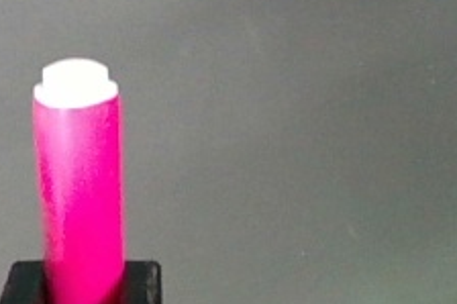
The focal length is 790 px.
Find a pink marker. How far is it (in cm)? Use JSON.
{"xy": [78, 107], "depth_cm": 13.3}
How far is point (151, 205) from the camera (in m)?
0.537
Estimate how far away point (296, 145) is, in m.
0.525
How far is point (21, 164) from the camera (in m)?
0.519
